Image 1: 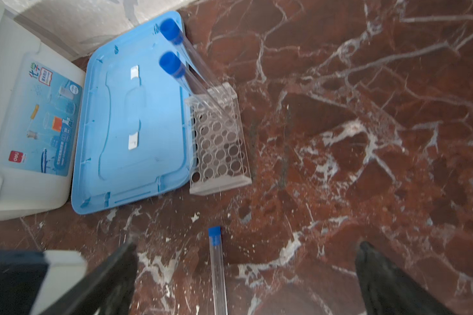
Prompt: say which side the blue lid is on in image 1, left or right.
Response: left

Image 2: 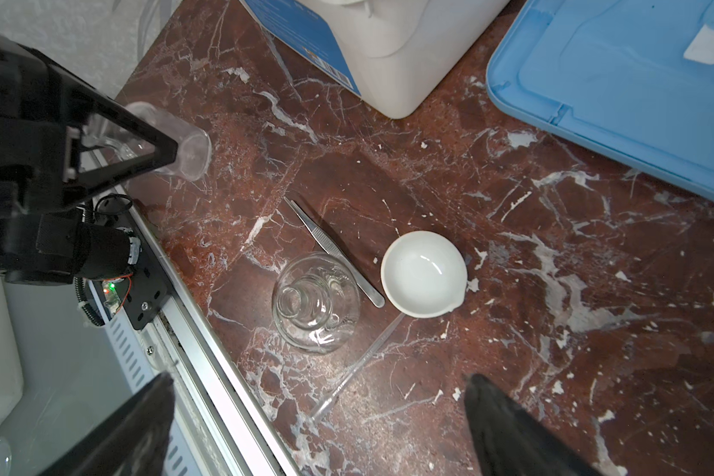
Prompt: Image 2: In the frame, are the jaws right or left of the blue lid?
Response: left

